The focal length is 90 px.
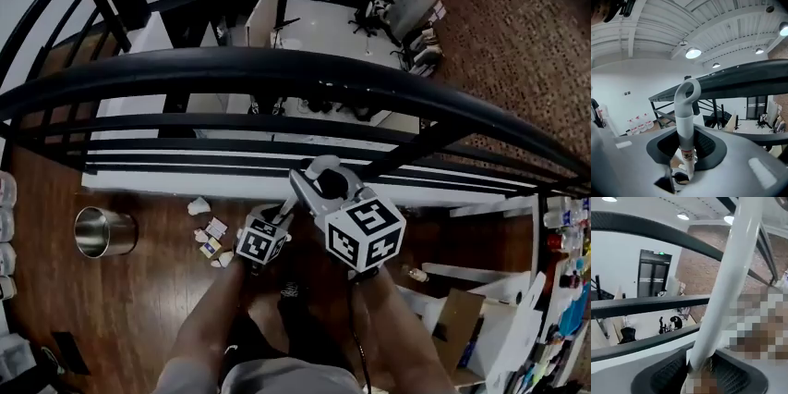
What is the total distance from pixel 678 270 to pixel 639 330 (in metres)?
4.191

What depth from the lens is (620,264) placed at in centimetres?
405.9

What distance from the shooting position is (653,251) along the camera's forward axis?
4844 millimetres

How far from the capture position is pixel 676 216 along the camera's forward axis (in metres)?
4.366

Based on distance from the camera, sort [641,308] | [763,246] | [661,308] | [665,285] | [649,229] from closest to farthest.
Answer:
[649,229] → [641,308] → [661,308] → [763,246] → [665,285]

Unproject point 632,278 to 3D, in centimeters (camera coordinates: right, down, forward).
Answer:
(-313.8, -93.1, 483.0)

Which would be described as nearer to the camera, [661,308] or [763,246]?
[661,308]

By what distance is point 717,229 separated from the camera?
12.379 feet

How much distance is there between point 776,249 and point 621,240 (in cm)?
600.3

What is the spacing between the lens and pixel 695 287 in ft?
16.444

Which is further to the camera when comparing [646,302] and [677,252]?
[677,252]

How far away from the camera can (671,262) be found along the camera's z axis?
5909 millimetres

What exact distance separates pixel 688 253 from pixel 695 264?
3.130ft

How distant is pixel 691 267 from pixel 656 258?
2.084 m

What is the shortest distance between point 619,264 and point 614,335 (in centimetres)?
327.2

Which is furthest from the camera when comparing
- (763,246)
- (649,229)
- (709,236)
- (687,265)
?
(687,265)

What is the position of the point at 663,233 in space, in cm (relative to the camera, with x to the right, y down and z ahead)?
(-5.4, -12.5, 17.3)

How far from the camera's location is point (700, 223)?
4440 millimetres

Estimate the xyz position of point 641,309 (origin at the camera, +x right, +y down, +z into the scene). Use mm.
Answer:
(-122, 34, 227)

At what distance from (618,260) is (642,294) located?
254.2 centimetres

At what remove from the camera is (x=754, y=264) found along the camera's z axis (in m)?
2.745

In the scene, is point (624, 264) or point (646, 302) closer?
point (646, 302)

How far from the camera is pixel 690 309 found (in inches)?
203.84
